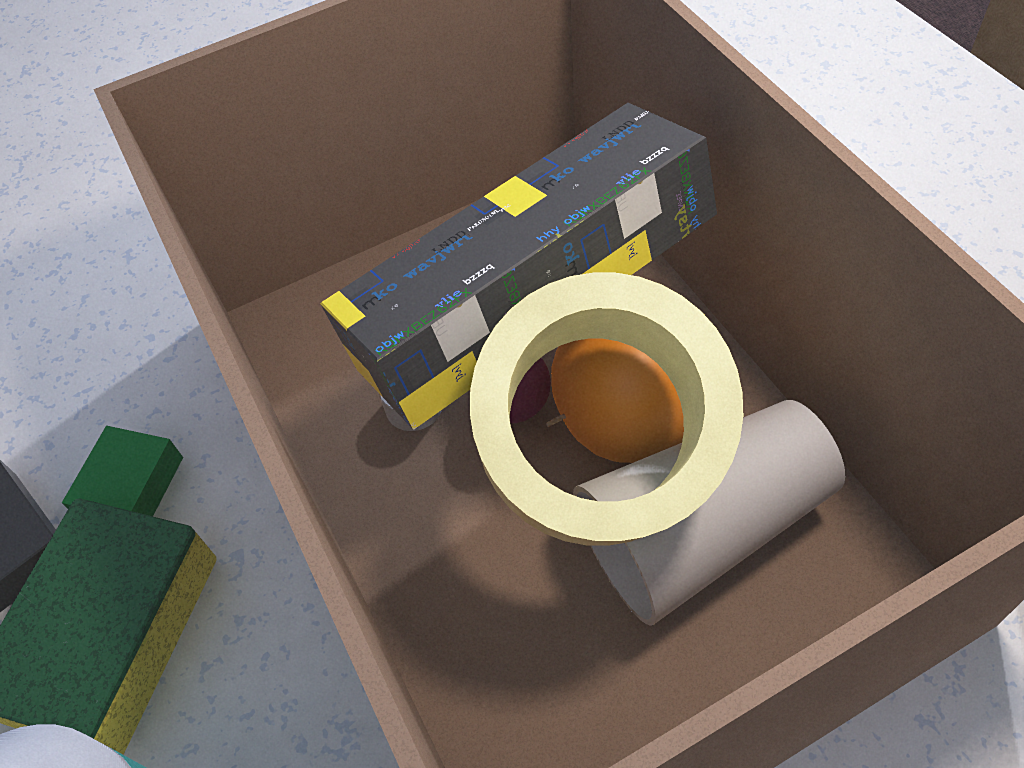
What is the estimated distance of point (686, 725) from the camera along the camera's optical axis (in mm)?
266

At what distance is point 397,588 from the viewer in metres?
0.473

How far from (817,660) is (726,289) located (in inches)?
11.16

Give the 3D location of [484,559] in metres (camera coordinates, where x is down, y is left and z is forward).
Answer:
(0.088, 0.014, 0.478)

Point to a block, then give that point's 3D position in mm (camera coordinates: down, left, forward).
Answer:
(126, 471), at (46, 204, 502)

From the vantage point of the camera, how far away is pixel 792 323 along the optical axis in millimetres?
474

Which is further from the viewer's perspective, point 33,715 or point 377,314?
point 33,715

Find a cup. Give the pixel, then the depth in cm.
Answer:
(732, 520), 41.6 cm

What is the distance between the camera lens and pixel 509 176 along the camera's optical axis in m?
0.615

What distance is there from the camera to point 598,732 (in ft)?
1.401

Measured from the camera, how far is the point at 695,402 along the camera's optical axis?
38.4 centimetres

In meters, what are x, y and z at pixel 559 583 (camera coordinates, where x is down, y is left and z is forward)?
(0.098, -0.023, 0.468)

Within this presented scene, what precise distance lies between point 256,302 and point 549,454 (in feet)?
0.694

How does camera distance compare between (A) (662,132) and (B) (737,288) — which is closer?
(A) (662,132)

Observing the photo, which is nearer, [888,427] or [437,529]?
[888,427]

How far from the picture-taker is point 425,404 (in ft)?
1.287

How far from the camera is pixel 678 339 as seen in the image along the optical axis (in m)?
0.371

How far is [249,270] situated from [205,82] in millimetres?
130

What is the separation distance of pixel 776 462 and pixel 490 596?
0.152 m
